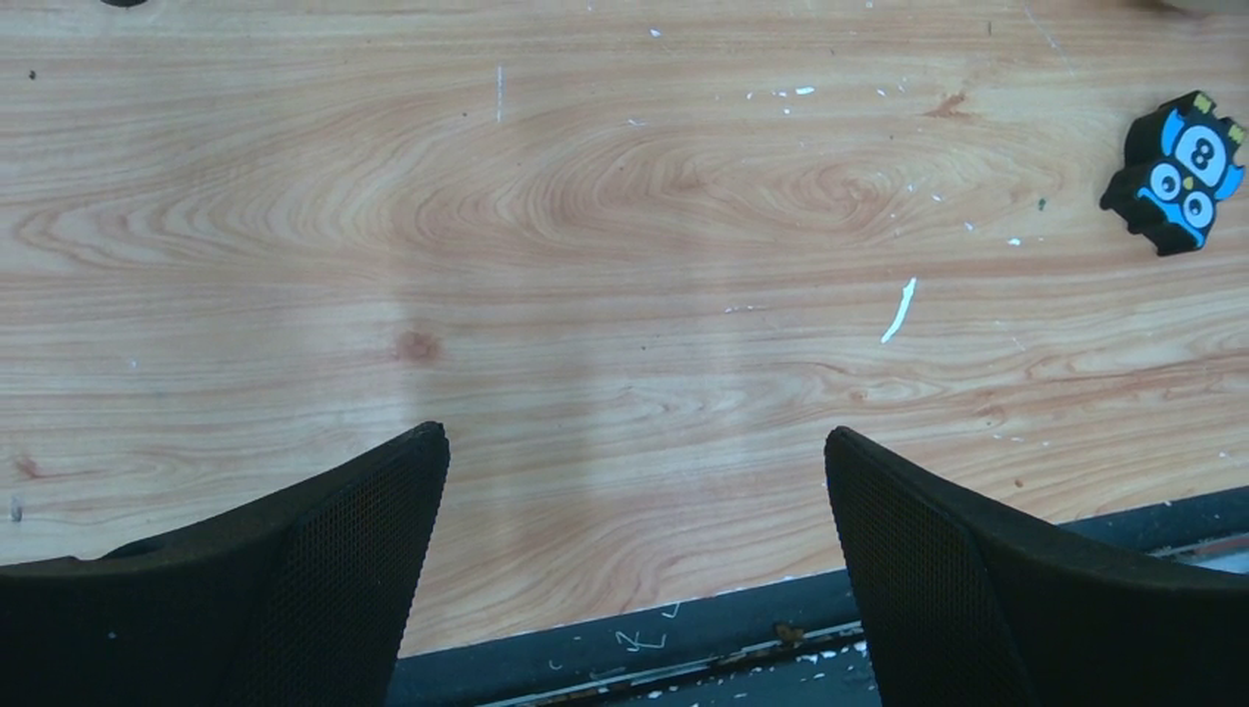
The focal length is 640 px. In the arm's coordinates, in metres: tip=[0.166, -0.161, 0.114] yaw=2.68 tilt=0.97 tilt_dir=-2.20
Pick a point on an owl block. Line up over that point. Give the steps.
Owl block: pixel (1181, 176)
Going straight down, the gripper lands at: (572, 425)
Gap right in the image ≈ 0.286 m
Gap up in the image ≈ 0.123 m
Image right, in the arm's axes = (cos(yaw), sin(yaw)) = (cos(2.68), sin(2.68)) = (-0.895, 0.445)
Image up, in the arm's axes = (-sin(yaw), cos(yaw)) = (-0.445, -0.895)
Move = gap right * image right + gap up * image up = 0.286 * (-0.895, 0.445) + 0.123 * (-0.445, -0.895) = (-0.311, 0.017) m
Goal = tip + move = (0.166, -0.161) + (-0.311, 0.017) = (-0.145, -0.144) m
Distance to move = sqrt((-0.311)^2 + 0.017^2) = 0.311 m
Lined up before moving (within 0.02 m)? 0.311 >= 0.02, so no
